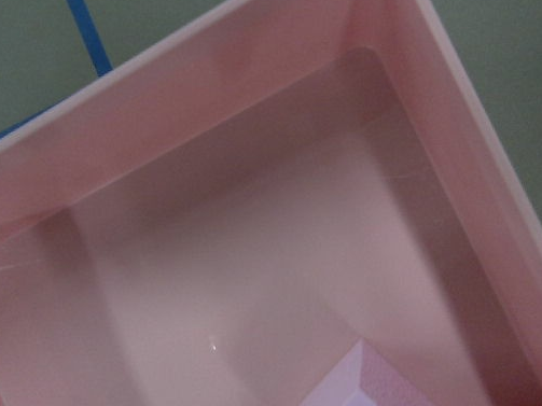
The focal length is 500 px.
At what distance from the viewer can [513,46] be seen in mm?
291

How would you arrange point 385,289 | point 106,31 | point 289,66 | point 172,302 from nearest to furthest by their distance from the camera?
point 289,66 → point 385,289 → point 172,302 → point 106,31

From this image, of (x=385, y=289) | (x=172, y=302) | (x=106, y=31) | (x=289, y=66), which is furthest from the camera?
(x=106, y=31)

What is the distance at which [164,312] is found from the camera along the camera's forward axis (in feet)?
1.081

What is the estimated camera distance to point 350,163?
303mm

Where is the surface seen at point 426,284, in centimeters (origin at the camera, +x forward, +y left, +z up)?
(29.8, -9.3, -4.9)

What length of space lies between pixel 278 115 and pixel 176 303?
139mm

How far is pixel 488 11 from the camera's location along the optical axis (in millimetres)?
293

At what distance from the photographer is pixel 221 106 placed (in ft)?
0.946

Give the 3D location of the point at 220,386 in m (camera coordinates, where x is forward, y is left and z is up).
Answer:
(0.326, 0.033, -0.119)

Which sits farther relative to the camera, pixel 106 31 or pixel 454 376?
pixel 106 31

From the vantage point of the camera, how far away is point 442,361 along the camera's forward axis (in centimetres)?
29.8

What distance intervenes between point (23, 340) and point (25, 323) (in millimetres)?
13

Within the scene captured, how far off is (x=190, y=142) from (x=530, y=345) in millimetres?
233

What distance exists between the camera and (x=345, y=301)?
0.307m

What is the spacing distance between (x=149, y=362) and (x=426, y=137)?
229 mm

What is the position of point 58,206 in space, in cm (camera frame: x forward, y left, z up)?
(33.2, 14.1, -0.2)

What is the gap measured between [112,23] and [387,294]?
26.2cm

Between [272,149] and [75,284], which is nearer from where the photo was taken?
[272,149]

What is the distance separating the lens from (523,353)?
0.290m

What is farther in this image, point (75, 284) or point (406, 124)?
point (75, 284)

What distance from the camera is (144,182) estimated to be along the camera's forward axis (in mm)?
327

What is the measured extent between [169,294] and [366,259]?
0.426ft
